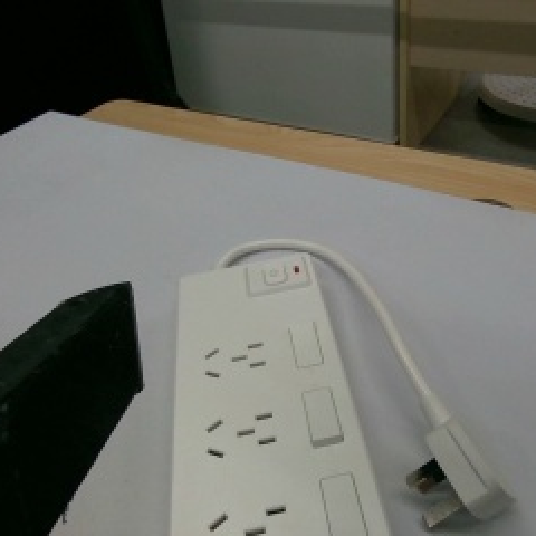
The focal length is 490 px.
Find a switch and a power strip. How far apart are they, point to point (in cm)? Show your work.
Switch: at (327, 434), depth ≈ 21.3 cm
Power strip: at (273, 474), depth ≈ 20.4 cm
Gap across the image ≈ 2.7 cm
Depth gap = 21.3 − 20.4 = 0.9 cm
Distance = √(gap across the image² + depth gap²) = √(2.7² + 0.9²) = 2.8 cm
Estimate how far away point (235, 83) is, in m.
1.733
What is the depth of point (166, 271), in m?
0.352
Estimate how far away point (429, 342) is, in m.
0.280
